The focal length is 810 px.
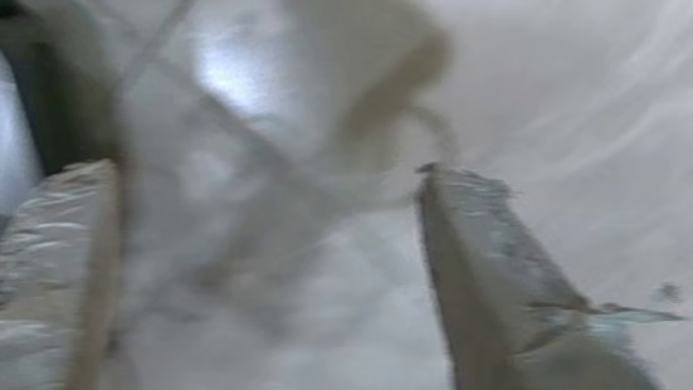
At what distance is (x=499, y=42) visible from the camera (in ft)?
1.84

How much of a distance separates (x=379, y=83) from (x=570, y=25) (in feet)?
0.41

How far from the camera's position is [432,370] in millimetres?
647

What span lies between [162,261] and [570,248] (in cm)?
30.4

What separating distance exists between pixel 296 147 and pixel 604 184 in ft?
0.69

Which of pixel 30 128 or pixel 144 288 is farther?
pixel 144 288

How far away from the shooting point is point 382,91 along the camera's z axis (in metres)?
0.58

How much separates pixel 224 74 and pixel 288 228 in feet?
0.41

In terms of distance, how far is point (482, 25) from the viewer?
1.836ft

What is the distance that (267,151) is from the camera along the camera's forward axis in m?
0.60

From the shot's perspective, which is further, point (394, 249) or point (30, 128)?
point (394, 249)

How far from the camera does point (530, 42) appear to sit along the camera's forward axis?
0.56 m

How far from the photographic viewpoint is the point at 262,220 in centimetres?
61.6

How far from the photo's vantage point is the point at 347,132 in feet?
1.94

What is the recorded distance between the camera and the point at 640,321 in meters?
0.63

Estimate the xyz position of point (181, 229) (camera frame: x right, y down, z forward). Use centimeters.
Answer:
(-12.9, 2.8, 62.7)

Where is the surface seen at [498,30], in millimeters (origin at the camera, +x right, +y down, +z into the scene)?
(96, -106, 560)

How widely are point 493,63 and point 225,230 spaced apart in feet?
0.74

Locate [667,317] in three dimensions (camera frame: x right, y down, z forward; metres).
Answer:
(0.227, 0.090, 0.624)

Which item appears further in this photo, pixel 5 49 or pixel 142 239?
pixel 142 239

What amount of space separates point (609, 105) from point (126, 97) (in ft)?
1.11
